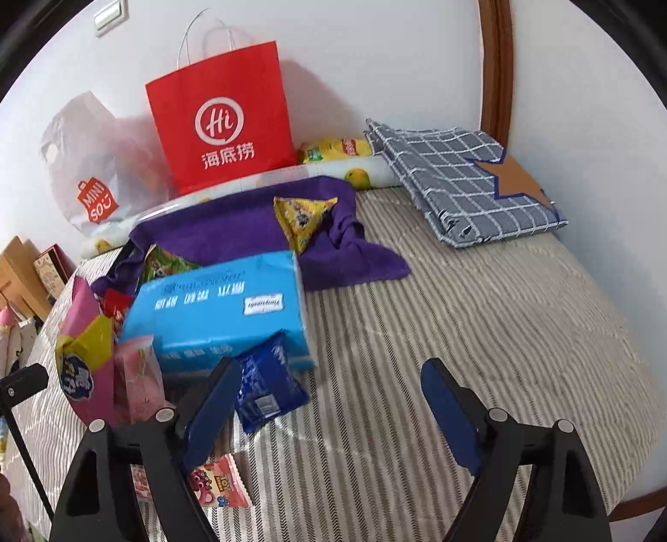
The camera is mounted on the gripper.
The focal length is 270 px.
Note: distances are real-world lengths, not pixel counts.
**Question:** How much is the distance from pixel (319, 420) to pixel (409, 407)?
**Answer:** ~64 millimetres.

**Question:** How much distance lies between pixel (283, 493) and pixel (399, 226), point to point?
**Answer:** ~320 millimetres.

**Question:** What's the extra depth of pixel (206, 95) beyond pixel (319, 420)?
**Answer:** ~159 millimetres.

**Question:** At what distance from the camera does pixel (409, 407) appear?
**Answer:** ~162 millimetres.

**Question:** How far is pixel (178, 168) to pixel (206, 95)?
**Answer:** ~146 millimetres.

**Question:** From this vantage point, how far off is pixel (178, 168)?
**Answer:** ~396 millimetres.

